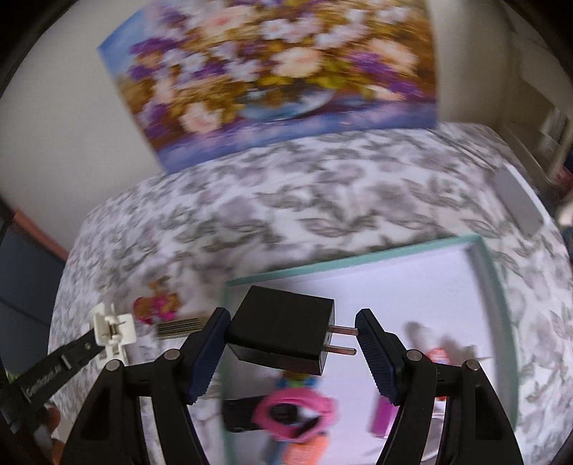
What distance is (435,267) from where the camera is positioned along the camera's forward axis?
20.2 cm

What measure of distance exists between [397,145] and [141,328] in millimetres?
496

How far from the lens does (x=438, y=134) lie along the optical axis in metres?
0.297

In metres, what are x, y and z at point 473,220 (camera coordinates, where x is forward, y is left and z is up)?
(0.212, -0.240, 0.041)

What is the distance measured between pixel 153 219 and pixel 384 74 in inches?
19.55

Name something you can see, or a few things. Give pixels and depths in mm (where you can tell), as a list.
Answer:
- purple stick (383, 417): 142 mm
- black plug charger (283, 334): 103 mm
- pink ring (294, 415)
- box (358, 261): 208 mm

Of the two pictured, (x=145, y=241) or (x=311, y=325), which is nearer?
(x=311, y=325)

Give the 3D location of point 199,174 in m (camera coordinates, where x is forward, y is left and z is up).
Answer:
(0.397, 0.182, 0.157)

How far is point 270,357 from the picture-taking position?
10.2 cm

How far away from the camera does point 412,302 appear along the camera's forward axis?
0.634 feet

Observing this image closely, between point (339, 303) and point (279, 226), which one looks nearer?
point (339, 303)

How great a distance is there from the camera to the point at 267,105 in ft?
1.046

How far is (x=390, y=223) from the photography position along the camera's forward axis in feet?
0.797

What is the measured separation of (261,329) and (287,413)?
0.116m

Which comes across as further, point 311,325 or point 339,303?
point 339,303

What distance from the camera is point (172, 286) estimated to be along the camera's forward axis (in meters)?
0.282

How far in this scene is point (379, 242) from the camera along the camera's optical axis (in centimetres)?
23.6

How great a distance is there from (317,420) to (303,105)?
419mm
